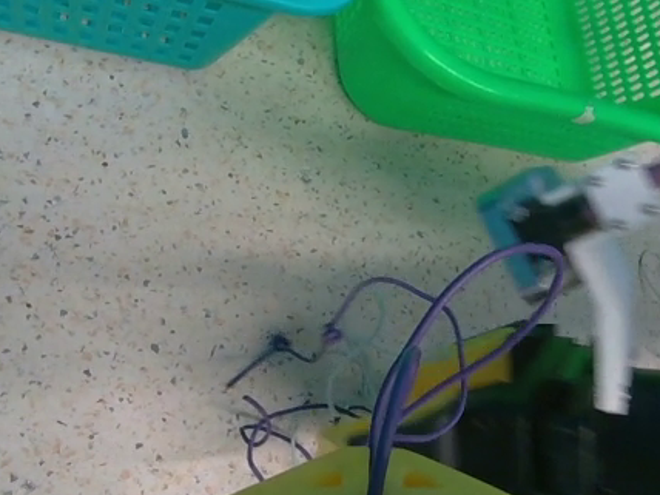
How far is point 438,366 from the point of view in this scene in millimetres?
254

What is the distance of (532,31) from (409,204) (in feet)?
0.632

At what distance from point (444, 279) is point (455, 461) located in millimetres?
166

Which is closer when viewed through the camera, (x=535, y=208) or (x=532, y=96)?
(x=535, y=208)

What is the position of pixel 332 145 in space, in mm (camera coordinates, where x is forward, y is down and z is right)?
(329, -55, 2)

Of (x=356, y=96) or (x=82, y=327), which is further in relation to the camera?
(x=356, y=96)

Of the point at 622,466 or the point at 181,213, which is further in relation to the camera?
the point at 181,213

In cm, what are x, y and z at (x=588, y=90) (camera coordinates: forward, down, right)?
(42.5, -11.4, 18.7)

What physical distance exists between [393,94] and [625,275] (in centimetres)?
16.0

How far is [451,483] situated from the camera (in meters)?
0.076

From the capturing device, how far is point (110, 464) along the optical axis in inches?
9.26

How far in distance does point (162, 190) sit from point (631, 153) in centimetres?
35.0

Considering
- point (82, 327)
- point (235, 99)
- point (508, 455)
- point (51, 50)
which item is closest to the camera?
point (508, 455)

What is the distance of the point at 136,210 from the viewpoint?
27.3 centimetres

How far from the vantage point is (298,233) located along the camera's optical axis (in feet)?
0.994

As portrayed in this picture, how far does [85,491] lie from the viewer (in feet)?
0.751

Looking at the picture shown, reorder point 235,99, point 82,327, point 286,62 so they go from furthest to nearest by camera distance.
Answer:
point 286,62 → point 235,99 → point 82,327

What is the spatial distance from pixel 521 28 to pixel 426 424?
13.62 inches

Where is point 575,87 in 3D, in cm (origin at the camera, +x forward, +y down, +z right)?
(43.1, -11.8, 18.0)

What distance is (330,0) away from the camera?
217 mm

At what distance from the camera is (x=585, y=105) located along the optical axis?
0.272 meters

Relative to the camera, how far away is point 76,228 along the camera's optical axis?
0.259 m

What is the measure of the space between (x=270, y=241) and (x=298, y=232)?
16 mm
